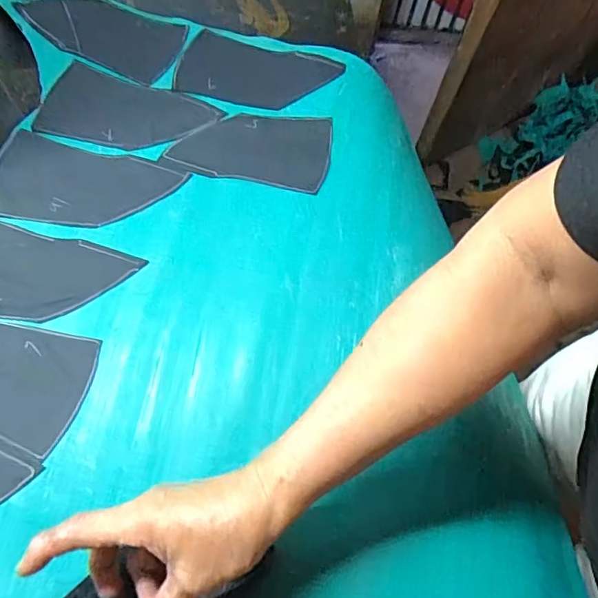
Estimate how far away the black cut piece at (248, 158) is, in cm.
53.5
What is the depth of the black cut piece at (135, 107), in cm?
55.3
